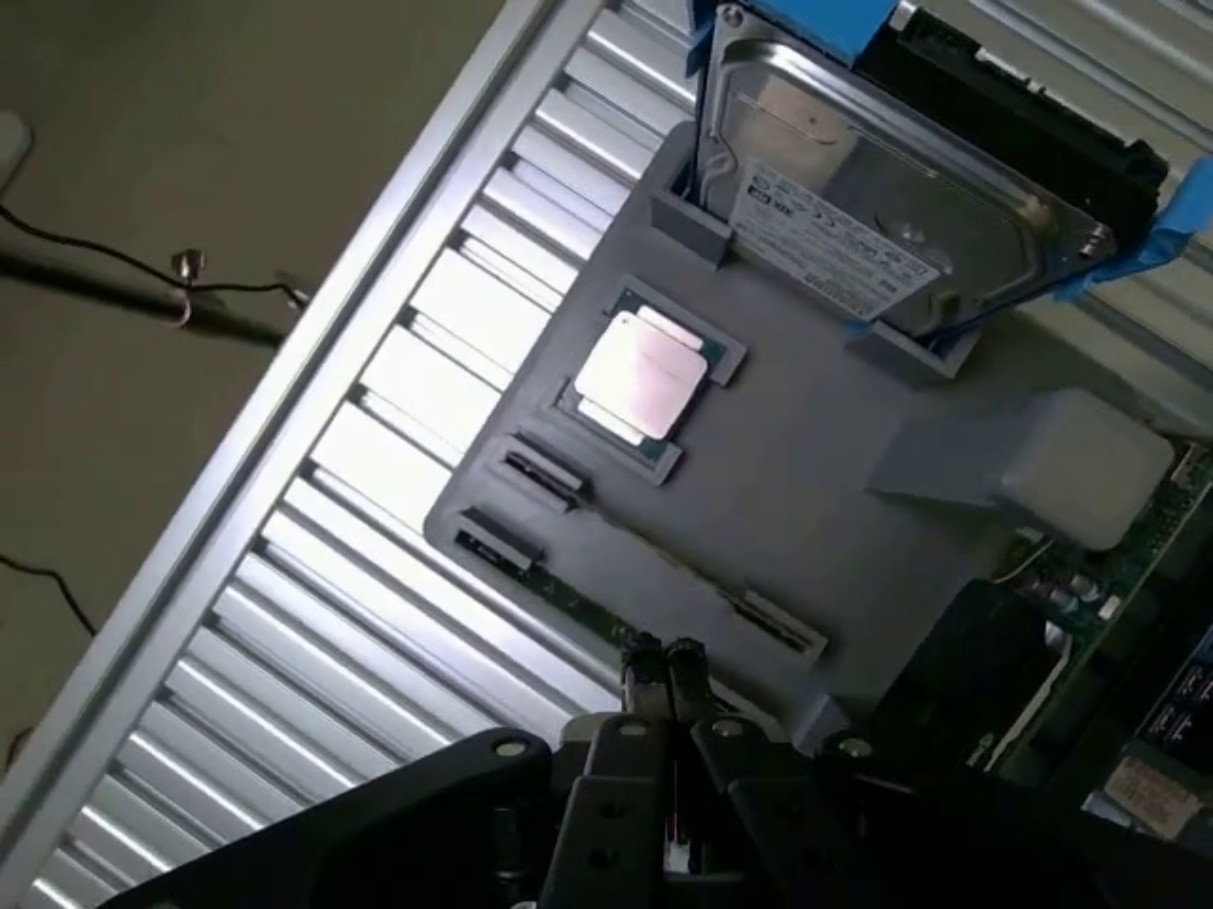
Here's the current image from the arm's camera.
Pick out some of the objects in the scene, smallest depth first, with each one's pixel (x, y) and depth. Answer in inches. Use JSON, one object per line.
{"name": "silver CPU processor", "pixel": [821, 177], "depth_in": 7.6}
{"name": "silver CPU processor", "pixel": [645, 370], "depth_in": 11.4}
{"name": "green circuit board", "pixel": [537, 580], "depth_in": 11.5}

